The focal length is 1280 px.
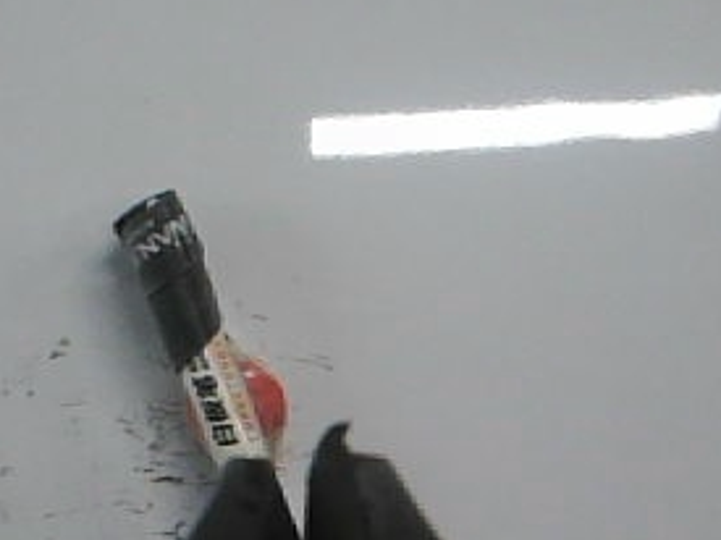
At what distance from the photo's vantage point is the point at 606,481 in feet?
1.31

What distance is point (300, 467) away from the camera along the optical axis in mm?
389

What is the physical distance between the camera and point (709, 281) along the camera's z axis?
398 millimetres

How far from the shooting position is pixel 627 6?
38.9 cm

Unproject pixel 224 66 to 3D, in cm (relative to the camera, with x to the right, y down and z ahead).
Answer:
(-4.0, -6.0, 37.8)

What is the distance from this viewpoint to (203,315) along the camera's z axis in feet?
1.17

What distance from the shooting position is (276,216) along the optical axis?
382mm

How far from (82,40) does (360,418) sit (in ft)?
0.46

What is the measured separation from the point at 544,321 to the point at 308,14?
4.59 inches

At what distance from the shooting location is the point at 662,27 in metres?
0.39

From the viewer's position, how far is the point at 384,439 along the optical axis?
0.39m

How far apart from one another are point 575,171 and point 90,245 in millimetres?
147

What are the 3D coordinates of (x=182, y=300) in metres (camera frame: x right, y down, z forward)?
(-0.049, 0.008, 0.354)

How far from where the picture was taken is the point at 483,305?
1.282ft

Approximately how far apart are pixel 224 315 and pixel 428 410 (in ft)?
0.22

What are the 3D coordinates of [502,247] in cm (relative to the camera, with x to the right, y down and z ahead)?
(4.3, -0.7, 39.0)

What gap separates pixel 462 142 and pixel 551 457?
0.10 metres

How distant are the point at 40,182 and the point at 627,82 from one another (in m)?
0.18
